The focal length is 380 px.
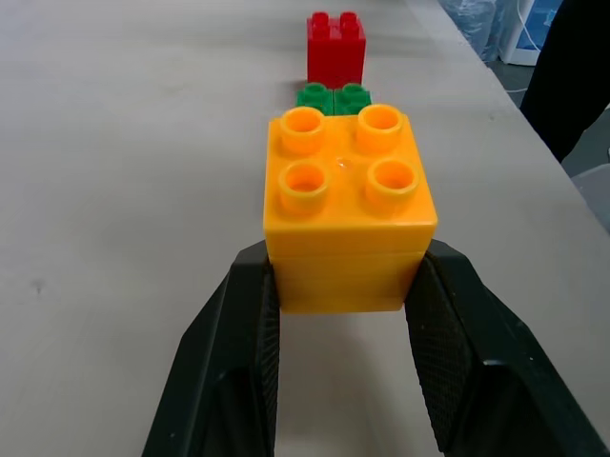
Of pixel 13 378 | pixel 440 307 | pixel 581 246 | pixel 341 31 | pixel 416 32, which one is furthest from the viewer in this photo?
pixel 416 32

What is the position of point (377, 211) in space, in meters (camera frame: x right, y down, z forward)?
(0.014, -0.003, 0.072)

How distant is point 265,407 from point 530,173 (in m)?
0.169

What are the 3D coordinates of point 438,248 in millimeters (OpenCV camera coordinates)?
(29, 4, 83)

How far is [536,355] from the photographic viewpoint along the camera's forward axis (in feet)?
0.198

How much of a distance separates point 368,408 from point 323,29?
0.582ft

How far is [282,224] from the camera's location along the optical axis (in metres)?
0.071

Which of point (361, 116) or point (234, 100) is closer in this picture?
point (361, 116)

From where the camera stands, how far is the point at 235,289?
0.238ft

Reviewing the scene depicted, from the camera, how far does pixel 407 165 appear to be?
74mm

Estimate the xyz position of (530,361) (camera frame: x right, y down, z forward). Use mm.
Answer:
(36, 21, 59)

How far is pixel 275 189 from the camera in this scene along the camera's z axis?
0.251ft

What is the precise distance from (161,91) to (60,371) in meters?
0.167

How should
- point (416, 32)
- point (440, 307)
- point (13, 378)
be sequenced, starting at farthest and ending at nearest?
point (416, 32) → point (13, 378) → point (440, 307)

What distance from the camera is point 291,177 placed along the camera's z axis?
0.247ft

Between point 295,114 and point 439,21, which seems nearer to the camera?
point 295,114

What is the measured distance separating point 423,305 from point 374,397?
0.118 feet

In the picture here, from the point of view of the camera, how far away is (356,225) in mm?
71

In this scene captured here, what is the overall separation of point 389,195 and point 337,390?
5.9cm

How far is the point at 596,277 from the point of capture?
0.440 ft

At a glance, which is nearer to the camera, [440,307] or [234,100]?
[440,307]

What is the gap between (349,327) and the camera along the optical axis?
10.9cm

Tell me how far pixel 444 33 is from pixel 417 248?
10.79 inches
